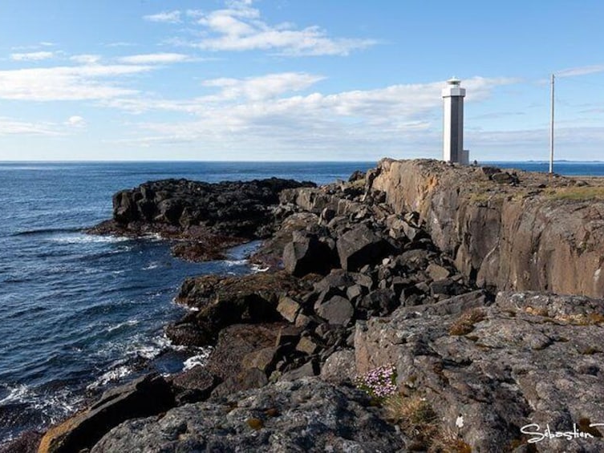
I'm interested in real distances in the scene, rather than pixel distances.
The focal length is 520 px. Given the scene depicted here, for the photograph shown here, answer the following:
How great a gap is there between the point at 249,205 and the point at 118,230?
16838 millimetres

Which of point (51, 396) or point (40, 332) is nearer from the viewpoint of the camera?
point (51, 396)

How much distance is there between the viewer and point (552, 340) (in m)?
9.31

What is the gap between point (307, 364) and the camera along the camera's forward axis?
16.7 meters

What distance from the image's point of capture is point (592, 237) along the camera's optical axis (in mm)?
18817

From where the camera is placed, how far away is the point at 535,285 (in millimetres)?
23210

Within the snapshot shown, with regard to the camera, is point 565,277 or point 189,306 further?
point 189,306

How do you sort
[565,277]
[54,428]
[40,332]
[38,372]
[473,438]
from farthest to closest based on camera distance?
[40,332]
[38,372]
[565,277]
[54,428]
[473,438]

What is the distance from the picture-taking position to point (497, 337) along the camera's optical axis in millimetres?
9612

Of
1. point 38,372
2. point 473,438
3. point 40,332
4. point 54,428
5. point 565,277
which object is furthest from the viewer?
point 40,332

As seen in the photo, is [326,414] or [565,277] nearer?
[326,414]

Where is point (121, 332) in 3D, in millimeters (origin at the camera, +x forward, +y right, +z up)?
(29243, -10005, -5872)

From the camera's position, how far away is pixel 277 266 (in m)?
43.1

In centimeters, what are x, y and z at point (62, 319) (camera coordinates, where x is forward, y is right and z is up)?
(3192, -1449, -562)

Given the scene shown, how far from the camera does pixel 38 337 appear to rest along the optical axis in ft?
95.7

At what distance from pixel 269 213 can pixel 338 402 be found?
59.9 m

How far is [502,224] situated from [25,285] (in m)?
34.7

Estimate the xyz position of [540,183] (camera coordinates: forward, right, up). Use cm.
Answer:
(3128, 1430, 260)

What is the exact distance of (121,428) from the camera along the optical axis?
815 cm

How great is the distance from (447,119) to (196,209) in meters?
31.8

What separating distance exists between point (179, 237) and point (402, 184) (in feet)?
83.9

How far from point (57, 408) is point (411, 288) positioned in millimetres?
17833

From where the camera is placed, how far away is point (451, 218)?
119 ft
